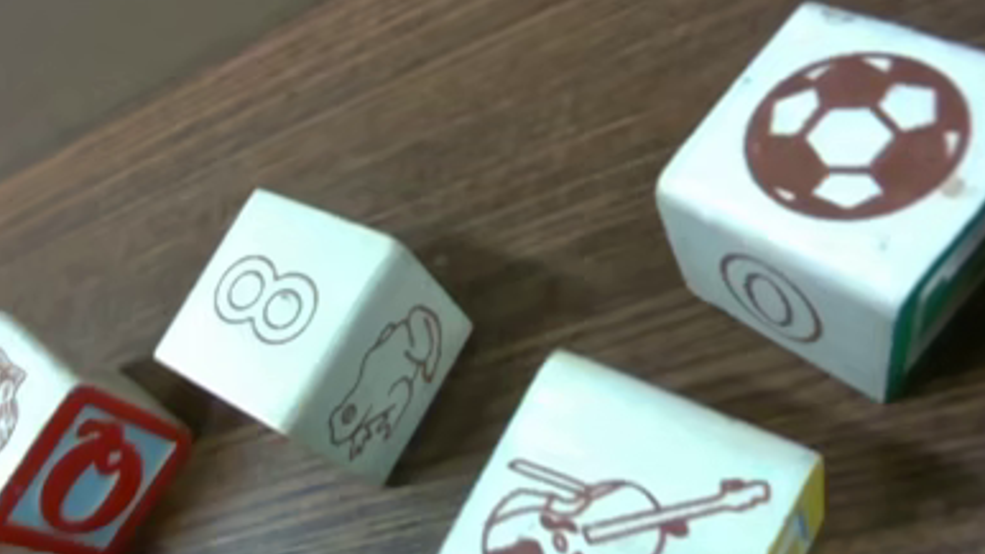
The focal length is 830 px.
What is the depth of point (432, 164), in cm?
15.8
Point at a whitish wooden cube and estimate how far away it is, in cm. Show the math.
Pixel: (856, 177)
Endpoints: (764, 333), (941, 42)
Apparent size = sqrt((941 - 764)^2 + (333 - 42)^2) = 341 px
Real size ≈ 3.9 cm
Depth = focal length * real size / apparent size = 830 * 3.9 / 341 = 9.5 cm
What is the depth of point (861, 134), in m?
0.091
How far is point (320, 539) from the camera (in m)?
0.137
